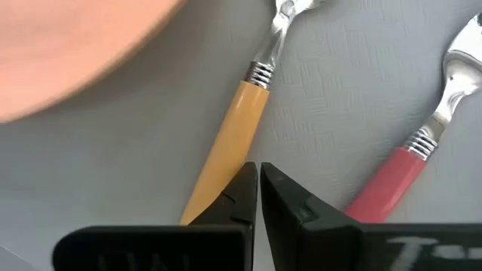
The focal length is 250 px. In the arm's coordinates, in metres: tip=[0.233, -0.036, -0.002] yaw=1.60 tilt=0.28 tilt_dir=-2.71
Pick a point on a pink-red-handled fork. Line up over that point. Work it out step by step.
Pink-red-handled fork: pixel (392, 179)
Spot straight below the gripper: (264, 170)
Offset right in the picture ≈ 0.058 m
Offset up in the picture ≈ -0.003 m
Picture right, in the arm's axes = (cos(yaw), sin(yaw)) = (cos(1.60), sin(1.60)) = (-0.029, 1.000)
Picture up, in the arm's axes = (-sin(yaw), cos(yaw)) = (-1.000, -0.029)
Move = offset right · picture right + offset up · picture up = 0.058 · (-0.029, 1.000) + (-0.003) · (-1.000, -0.029) = (0.001, 0.058) m
Goal = tip + move = (0.233, -0.036) + (0.001, 0.058) = (0.234, 0.022) m
Length of the move = √(0.001² + 0.058²) = 0.058 m
Already lined up (within 0.02 m)? 0.058 ≥ 0.02, so no
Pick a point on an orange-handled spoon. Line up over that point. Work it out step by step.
Orange-handled spoon: pixel (225, 147)
Spot straight below the gripper: (264, 170)
Offset right in the picture ≈ -0.017 m
Offset up in the picture ≈ 0.012 m
Picture right, in the arm's axes = (cos(yaw), sin(yaw)) = (cos(1.60), sin(1.60)) = (-0.029, 1.000)
Picture up, in the arm's axes = (-sin(yaw), cos(yaw)) = (-1.000, -0.029)
Move = offset right · picture right + offset up · picture up = -0.017 · (-0.029, 1.000) + 0.012 · (-1.000, -0.029) = (-0.012, -0.017) m
Goal = tip + move = (0.233, -0.036) + (-0.012, -0.017) = (0.221, -0.053) m
Length of the move = √((-0.012)² + (-0.017)²) = 0.021 m
Already lined up (within 0.02 m)? 0.021 ≥ 0.02, so no
